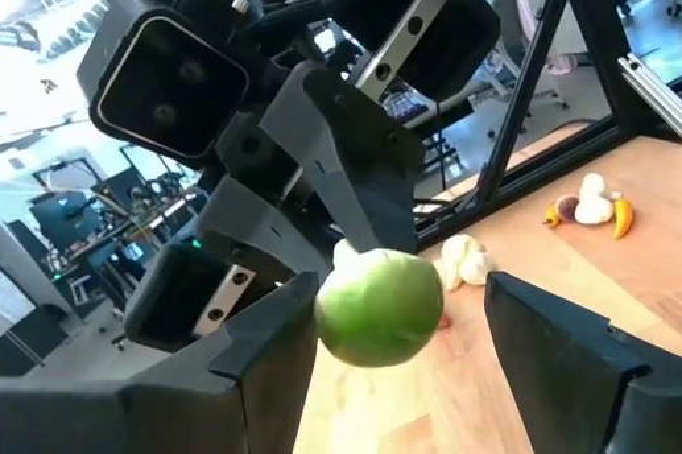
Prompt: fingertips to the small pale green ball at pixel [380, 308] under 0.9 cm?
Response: No.

